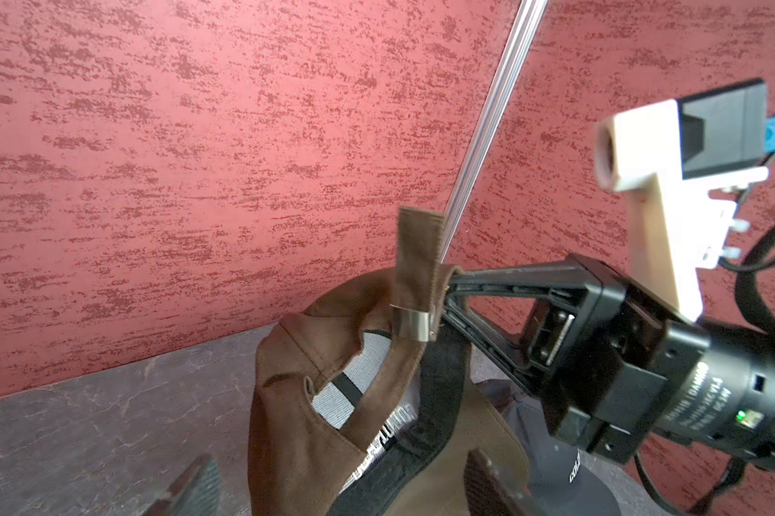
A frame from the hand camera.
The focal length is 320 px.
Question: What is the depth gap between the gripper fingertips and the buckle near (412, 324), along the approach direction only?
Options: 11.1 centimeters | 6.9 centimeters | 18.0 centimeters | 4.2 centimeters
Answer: 6.9 centimeters

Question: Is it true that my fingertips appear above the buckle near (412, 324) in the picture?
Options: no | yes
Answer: no

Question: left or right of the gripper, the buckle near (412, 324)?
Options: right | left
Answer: right

